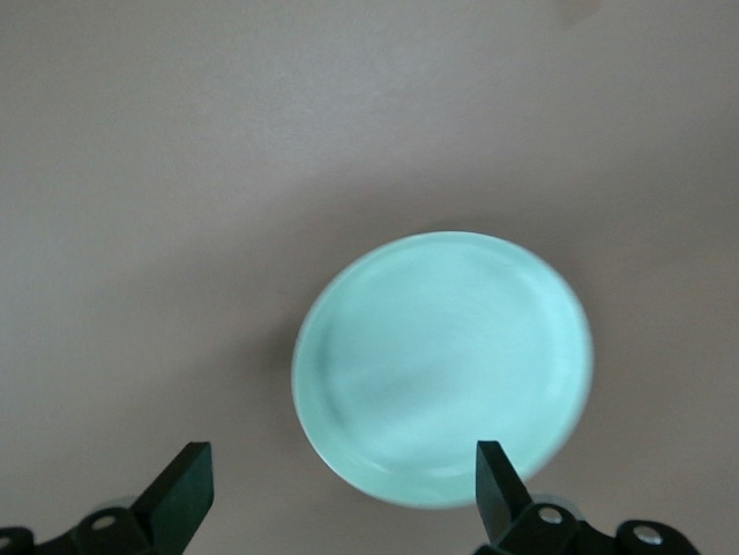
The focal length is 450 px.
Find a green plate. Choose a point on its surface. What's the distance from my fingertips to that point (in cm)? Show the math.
Where the fingertips would meet: at (345, 451), depth ≈ 16.4 cm
Green plate: at (441, 368), depth ≈ 30.1 cm
Forward = object depth − fingertip depth = 30.1 − 16.4 = 13.7 cm
Right of the fingertips ≈ 5.6 cm
Down from the fingertips ≈ -0.5 cm
Distance = √(forward² + right² + down²) = √(13.7² + 5.6² + (-0.5)²) = 14.8 cm
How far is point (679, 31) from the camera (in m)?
0.256
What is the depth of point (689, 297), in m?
0.305
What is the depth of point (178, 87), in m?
0.245
